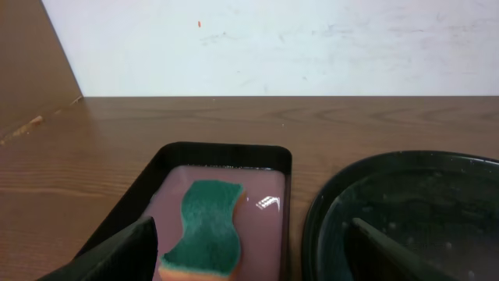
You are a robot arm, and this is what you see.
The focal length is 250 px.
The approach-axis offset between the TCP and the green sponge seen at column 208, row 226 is 4.8 in.
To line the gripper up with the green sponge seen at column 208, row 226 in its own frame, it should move 1.7 in to the left and 4.7 in down.
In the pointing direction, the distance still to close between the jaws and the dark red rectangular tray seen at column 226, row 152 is 9.9 in.
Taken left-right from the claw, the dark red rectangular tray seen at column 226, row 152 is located 1.4 in to the left.
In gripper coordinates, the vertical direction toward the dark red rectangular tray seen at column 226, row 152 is down.
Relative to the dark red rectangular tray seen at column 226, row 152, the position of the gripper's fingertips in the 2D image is lower.
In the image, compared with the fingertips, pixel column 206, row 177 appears higher.
